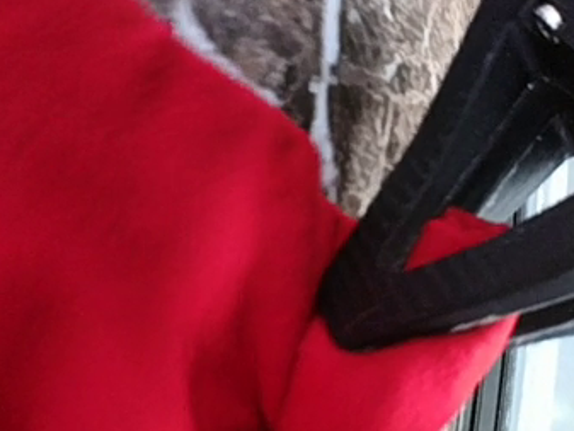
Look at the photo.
depth of the point at 355,193
Answer: about 0.133 m
Range to the point at 350,372?
Answer: about 0.095 m
is the point at 106,278 closer than 0.04 m to the camera
True or false?
Answer: false
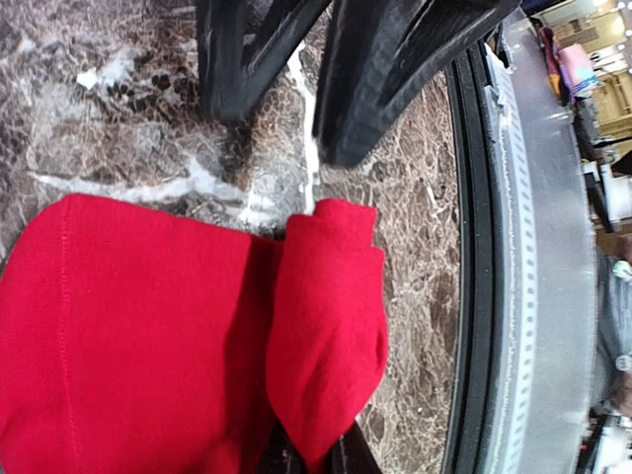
depth of the point at 431,216
Answer: about 0.154 m
Range to the point at 350,158?
Answer: about 0.070 m
is the point at 106,86 closer than 0.041 m to the camera
True or false?
Answer: false
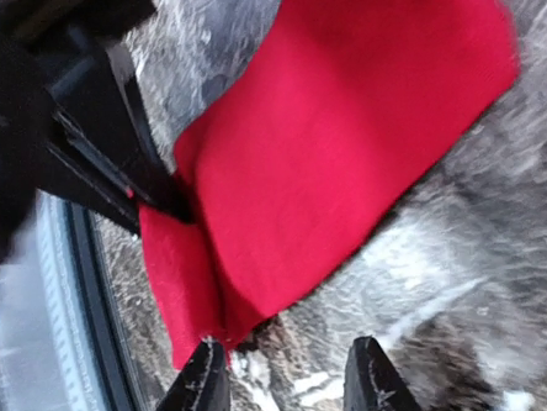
depth of the point at 304,124
Answer: about 0.123 m
Range to the point at 478,356?
Answer: about 0.089 m
is the point at 157,220 closer than 0.09 m to the camera
True or false?
Answer: false
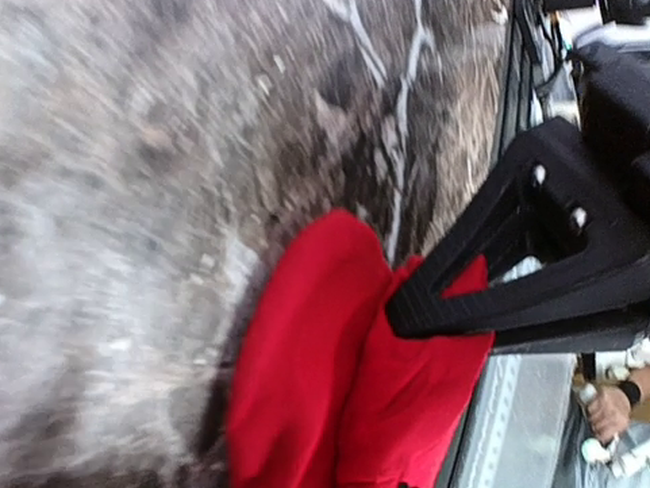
depth of the point at 383,115
Answer: about 0.152 m
Range to the point at 307,291?
Answer: about 0.114 m
is the point at 110,22 closer than 0.04 m to the camera
True or false?
Answer: false
